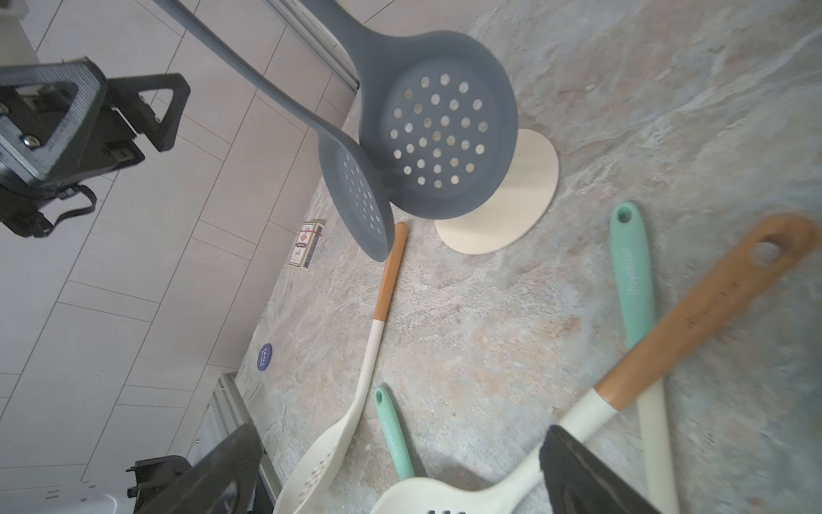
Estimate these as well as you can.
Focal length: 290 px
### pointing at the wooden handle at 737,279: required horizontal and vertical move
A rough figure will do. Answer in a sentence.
Move 7 inches to the right and 1 inch up to align with the wooden handle at 737,279.

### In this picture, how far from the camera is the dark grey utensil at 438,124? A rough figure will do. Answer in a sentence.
Its depth is about 8 inches.

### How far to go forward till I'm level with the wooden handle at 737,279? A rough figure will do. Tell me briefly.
3 inches.

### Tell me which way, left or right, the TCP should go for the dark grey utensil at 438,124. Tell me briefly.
Right, I think.

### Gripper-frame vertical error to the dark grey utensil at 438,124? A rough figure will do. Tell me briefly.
Approximately 3 inches up.

